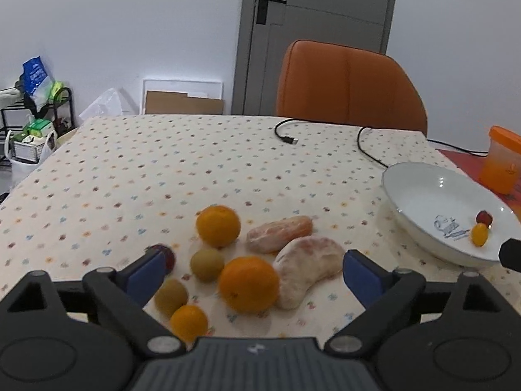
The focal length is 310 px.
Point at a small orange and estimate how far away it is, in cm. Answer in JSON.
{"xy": [248, 283], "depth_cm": 20.2}
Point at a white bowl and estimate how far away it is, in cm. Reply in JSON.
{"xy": [436, 203], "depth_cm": 37.2}
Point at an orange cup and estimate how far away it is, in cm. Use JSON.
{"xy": [510, 151], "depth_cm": 41.7}
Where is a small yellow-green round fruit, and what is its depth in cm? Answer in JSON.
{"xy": [207, 263], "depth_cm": 23.2}
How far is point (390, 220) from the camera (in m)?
0.335
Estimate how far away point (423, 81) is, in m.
1.335
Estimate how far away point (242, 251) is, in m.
0.276
